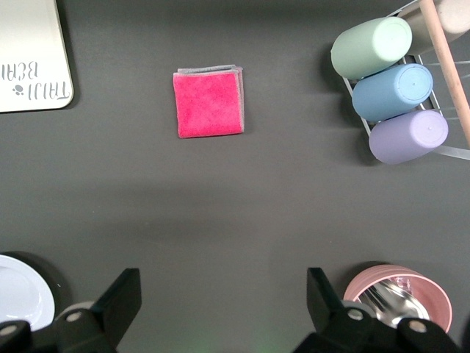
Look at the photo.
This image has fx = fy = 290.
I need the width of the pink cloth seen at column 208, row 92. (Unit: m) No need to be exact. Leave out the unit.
0.12
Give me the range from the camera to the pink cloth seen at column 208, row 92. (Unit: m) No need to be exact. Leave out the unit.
0.51
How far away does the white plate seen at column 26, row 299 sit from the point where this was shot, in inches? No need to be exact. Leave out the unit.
24
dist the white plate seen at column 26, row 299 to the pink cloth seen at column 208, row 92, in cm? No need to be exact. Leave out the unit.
60
